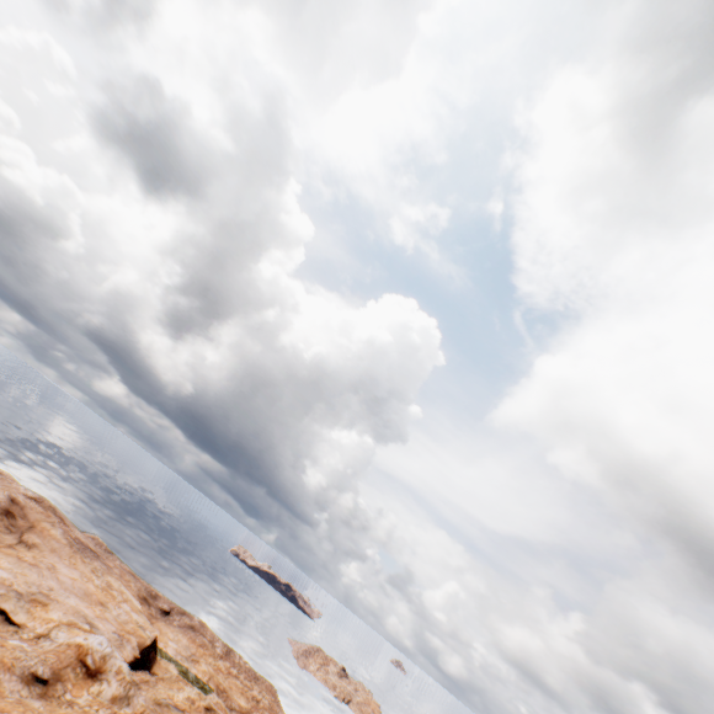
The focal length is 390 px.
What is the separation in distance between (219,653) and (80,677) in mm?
27953

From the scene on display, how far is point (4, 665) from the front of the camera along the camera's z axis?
53.3 ft

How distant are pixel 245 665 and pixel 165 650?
549 inches

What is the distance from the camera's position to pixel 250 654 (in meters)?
73.1

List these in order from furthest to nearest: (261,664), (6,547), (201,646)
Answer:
(261,664)
(201,646)
(6,547)

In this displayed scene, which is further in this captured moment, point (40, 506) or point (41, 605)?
point (40, 506)

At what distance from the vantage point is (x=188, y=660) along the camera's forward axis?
35.8 m

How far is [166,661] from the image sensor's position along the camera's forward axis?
104 ft

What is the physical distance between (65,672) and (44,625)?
13.1 ft

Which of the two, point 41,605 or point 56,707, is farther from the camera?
point 41,605

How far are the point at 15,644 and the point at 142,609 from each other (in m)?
17.6

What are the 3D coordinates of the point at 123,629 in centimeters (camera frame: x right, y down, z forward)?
(-1686, 1966, 2689)

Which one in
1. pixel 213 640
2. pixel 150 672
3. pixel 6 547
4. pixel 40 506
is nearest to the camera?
pixel 6 547

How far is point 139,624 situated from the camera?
95.7 ft

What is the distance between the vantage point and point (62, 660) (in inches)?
730

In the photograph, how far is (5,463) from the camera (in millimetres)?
70441

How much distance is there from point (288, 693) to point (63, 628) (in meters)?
66.5

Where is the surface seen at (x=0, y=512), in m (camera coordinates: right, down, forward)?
(-24.60, 10.78, 25.67)

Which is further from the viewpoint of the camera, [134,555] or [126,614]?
[134,555]

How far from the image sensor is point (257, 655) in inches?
2971

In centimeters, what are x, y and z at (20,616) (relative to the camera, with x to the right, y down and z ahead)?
(-1845, 1420, 2023)

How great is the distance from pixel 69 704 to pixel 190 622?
28242 mm

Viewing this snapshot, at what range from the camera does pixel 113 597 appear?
29.9m
